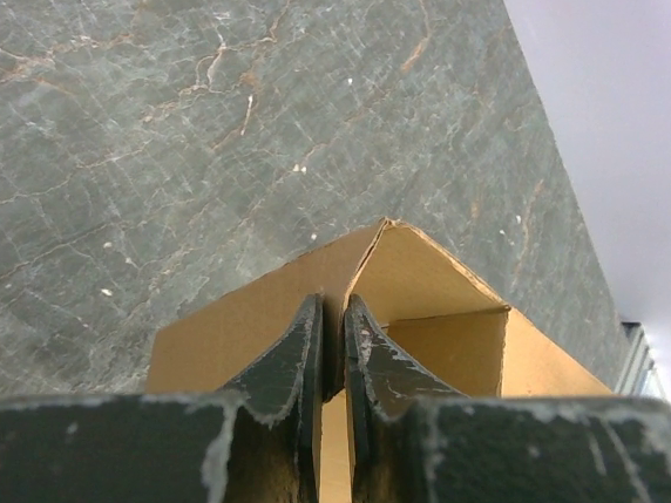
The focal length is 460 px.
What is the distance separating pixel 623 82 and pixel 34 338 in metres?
0.728

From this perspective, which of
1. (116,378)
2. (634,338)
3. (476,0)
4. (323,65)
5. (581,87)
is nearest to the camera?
(116,378)

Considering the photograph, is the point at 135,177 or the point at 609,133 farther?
the point at 609,133

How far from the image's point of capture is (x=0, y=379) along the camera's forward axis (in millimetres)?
217

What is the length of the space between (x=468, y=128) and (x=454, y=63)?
0.252 ft

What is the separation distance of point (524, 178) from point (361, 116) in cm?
29.0

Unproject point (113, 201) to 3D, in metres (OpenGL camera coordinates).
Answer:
(-0.128, 0.029, -0.261)

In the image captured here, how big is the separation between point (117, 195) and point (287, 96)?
0.509 ft

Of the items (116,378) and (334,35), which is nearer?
(116,378)

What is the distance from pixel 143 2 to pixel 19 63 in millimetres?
89

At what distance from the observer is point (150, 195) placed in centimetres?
27.5

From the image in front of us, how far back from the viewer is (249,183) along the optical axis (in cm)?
32.1

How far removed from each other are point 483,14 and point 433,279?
0.542m

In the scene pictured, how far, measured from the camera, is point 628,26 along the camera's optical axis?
0.587 meters

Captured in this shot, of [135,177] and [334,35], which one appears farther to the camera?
[334,35]

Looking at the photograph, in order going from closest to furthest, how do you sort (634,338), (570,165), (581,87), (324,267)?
(324,267) → (581,87) → (570,165) → (634,338)

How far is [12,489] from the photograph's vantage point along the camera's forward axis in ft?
0.101

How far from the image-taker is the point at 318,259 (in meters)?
0.155

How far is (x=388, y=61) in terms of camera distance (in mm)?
442

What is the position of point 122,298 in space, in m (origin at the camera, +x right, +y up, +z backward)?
(-0.120, -0.026, -0.258)

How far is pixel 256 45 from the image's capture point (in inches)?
13.46

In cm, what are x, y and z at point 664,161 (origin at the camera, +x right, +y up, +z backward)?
(46.4, 12.7, -63.5)

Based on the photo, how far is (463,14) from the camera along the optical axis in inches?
21.71
